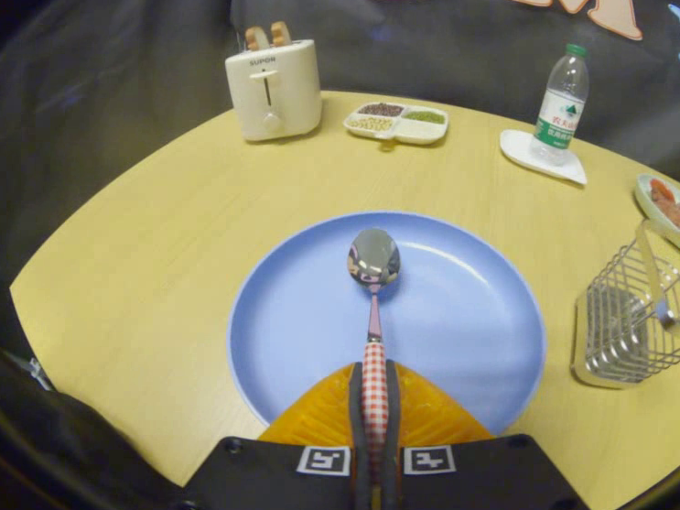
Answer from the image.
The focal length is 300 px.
### am i right that pixel <233, 81> is further from camera than pixel <458, 322>
True or false?
true

### Quick one: depth of pixel <282, 318>?
roughly 0.20 metres

### Point to a blue plate, then give the depth in m. Not visible? Then just say "not visible".
<299, 320>, 0.20 metres

